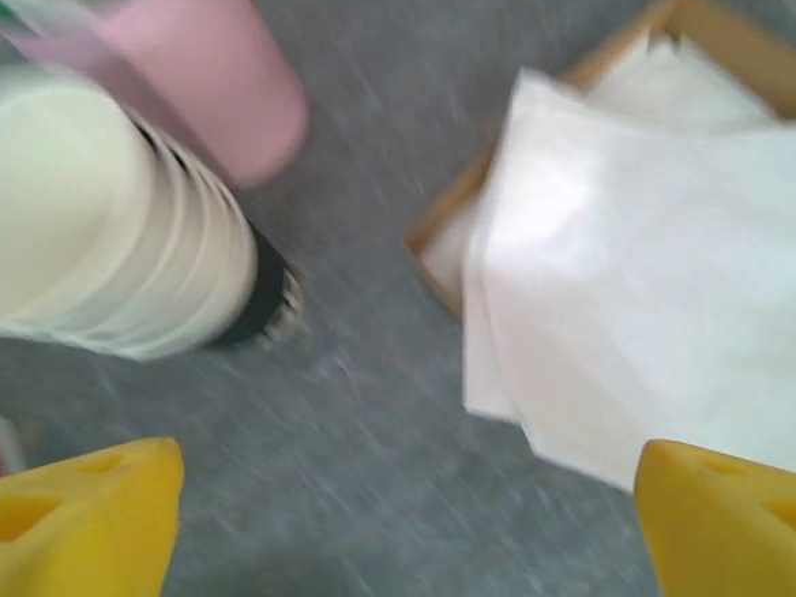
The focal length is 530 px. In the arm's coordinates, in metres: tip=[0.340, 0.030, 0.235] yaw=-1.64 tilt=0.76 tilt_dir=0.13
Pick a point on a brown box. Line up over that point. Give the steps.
Brown box: at (731, 52)
Where the gripper would land: (483, 438)
Offset right in the image ≈ 0.150 m
Offset up in the image ≈ 0.207 m
Image right, in the arm's axes = (cos(yaw), sin(yaw)) = (cos(-1.64), sin(-1.64)) = (-0.069, -0.998)
Image up, in the arm's axes = (-sin(yaw), cos(yaw)) = (0.998, -0.069)
Move = offset right × image right + offset up × image up = 0.150 × (-0.069, -0.998) + 0.207 × (0.998, -0.069) = (0.196, -0.164) m
New position = tip + move = (0.340, 0.030) + (0.196, -0.164) = (0.536, -0.134) m
Length of the move = √(0.196² + (-0.164)²) = 0.256 m
Lined up already (within 0.02 m)? 0.256 ≥ 0.02, so no
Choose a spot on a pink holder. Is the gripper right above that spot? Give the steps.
Pink holder: at (206, 66)
Where the gripper would land: (483, 438)
Offset right in the image ≈ -0.124 m
Offset up in the image ≈ 0.181 m
Image right, in the arm's axes = (cos(yaw), sin(yaw)) = (cos(-1.64), sin(-1.64)) = (-0.069, -0.998)
Image up, in the arm's axes = (-sin(yaw), cos(yaw)) = (0.998, -0.069)
Move = offset right × image right + offset up × image up = -0.124 × (-0.069, -0.998) + 0.181 × (0.998, -0.069) = (0.189, 0.111) m
New position = tip + move = (0.340, 0.030) + (0.189, 0.111) = (0.529, 0.141) m
Length of the move = √(0.189² + 0.111²) = 0.219 m
Lined up (within 0.02 m)? 0.219 ≥ 0.02, so no
